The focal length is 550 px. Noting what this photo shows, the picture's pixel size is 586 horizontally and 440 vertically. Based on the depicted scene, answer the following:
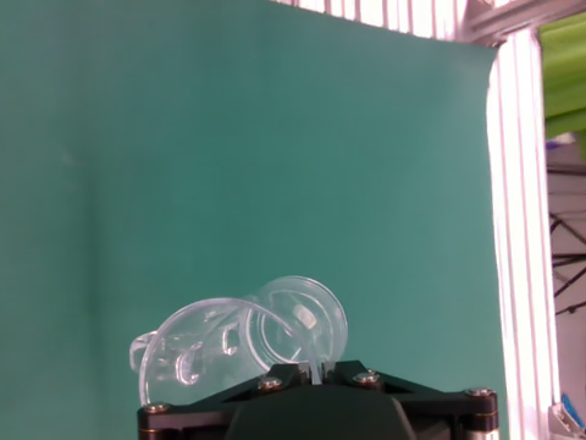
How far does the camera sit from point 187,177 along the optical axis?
0.468 metres

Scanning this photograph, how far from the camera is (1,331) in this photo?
15.22 inches

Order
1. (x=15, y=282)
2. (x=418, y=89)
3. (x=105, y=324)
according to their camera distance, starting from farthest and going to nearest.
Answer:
(x=418, y=89) > (x=105, y=324) > (x=15, y=282)

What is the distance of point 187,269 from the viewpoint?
464 mm

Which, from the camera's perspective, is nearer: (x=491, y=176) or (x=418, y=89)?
(x=418, y=89)

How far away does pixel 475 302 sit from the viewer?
670 mm

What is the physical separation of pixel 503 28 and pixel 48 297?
588 mm

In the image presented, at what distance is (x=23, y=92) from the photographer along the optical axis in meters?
0.403

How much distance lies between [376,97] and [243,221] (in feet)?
0.701

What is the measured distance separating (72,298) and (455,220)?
436 millimetres

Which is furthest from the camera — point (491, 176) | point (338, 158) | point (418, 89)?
point (491, 176)

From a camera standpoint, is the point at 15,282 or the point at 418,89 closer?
the point at 15,282

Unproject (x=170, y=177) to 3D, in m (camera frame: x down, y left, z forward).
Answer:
(-0.034, 0.100, 0.460)

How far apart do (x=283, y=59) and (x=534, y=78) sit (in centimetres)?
42.1

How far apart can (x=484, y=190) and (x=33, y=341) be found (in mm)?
530

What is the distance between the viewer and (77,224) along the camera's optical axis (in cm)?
41.8

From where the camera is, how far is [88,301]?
1.376ft

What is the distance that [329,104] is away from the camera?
557 millimetres

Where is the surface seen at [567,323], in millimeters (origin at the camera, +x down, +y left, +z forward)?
(439, -1166, 2292)

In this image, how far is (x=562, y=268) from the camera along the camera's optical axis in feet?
6.803

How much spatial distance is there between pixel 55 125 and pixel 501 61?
0.560 metres

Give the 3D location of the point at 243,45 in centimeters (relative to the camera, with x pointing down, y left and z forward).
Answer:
(-15.7, 4.4, 50.5)

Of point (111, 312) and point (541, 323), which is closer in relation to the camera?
point (111, 312)
